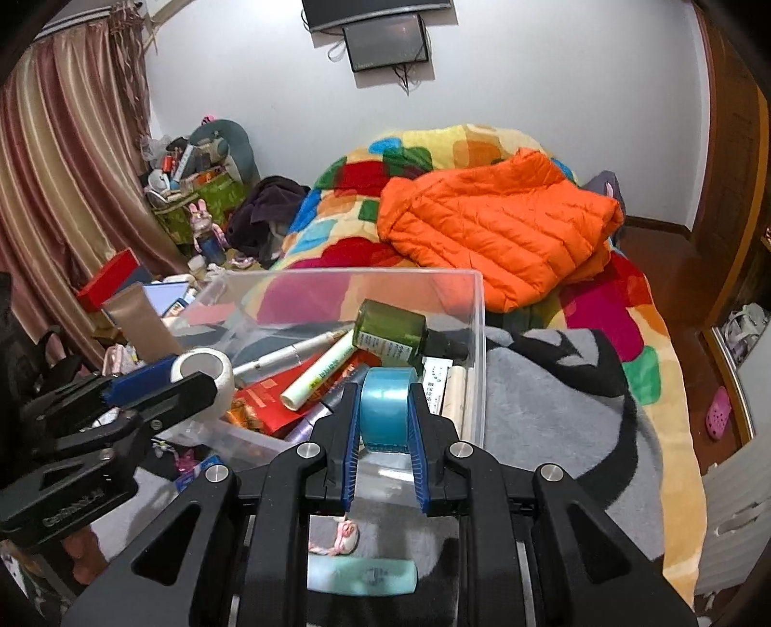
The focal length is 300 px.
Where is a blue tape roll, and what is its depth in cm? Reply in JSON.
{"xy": [388, 407], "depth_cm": 11.0}
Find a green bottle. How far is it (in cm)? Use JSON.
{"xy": [390, 333], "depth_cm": 22.6}
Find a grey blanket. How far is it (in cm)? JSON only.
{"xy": [554, 410], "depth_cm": 18.4}
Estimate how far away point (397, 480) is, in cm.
11.3
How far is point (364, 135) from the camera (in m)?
1.452
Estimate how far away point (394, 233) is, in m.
0.541
